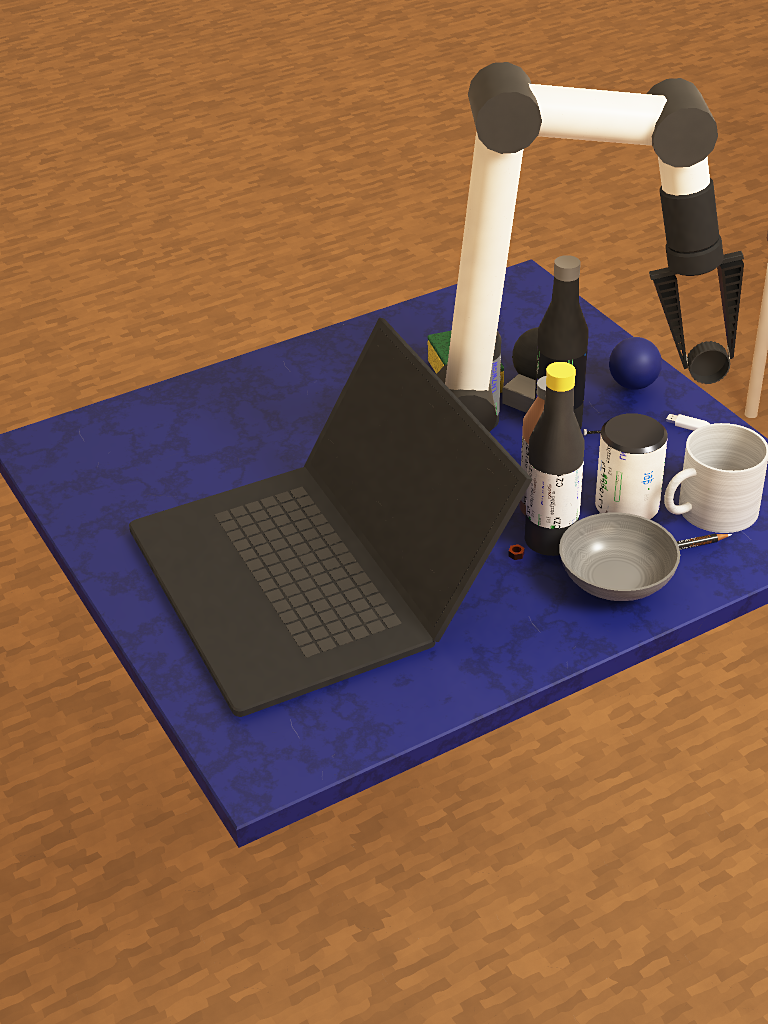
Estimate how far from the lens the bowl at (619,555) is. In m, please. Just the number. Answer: 1.72
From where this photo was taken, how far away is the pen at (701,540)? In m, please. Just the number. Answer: 1.73
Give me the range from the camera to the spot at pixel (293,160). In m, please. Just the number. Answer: 4.47
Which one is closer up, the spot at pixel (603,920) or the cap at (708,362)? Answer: cap at (708,362)
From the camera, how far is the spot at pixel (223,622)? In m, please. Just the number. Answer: 1.64
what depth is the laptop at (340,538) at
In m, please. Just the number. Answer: 1.74
